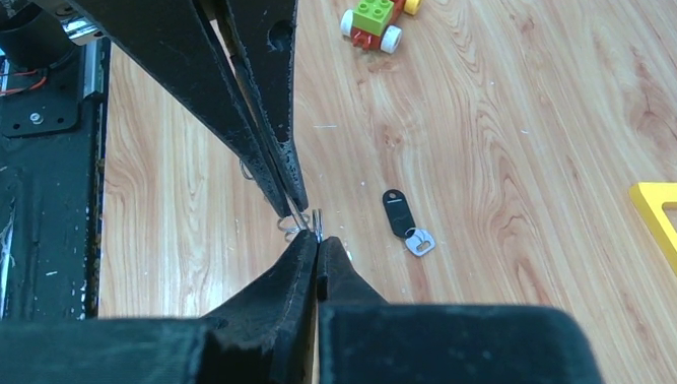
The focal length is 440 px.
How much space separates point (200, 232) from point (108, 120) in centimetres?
15.6

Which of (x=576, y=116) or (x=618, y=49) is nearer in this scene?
(x=576, y=116)

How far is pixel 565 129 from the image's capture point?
1.447ft

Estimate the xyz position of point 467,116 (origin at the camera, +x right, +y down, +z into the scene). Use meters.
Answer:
(0.131, -0.077, 0.443)

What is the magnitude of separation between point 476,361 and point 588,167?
45.9 centimetres

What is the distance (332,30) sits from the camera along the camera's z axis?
483 mm

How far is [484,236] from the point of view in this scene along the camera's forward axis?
15.42 inches

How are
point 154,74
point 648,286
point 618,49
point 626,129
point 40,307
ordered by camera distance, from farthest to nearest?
point 618,49
point 626,129
point 648,286
point 40,307
point 154,74

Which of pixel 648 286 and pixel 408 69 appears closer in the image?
pixel 648 286

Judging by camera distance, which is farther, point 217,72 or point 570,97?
point 570,97

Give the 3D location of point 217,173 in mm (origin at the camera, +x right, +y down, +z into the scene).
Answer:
(-113, -18, 407)

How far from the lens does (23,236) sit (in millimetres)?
373

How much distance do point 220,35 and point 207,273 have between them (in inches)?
11.19

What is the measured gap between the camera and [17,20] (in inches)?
15.13

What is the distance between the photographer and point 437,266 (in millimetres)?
378

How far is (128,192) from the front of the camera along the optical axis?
0.396 m

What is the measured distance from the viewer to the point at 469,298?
368 millimetres

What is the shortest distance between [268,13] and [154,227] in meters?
0.323

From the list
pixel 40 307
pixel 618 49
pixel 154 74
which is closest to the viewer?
pixel 154 74

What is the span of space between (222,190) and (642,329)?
382 mm

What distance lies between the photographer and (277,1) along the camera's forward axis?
0.335 ft

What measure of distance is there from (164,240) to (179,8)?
1.059ft

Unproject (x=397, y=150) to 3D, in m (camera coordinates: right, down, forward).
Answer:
(0.057, -0.040, 0.424)
